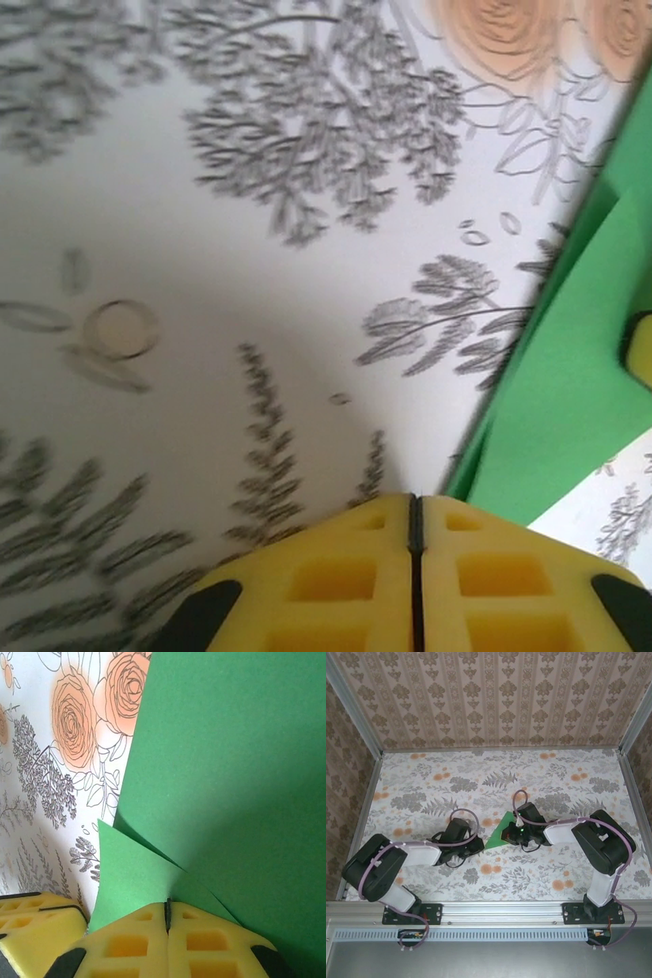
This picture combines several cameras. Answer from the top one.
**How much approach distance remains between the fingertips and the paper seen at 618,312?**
The paper seen at 618,312 is 4.8 cm ahead.

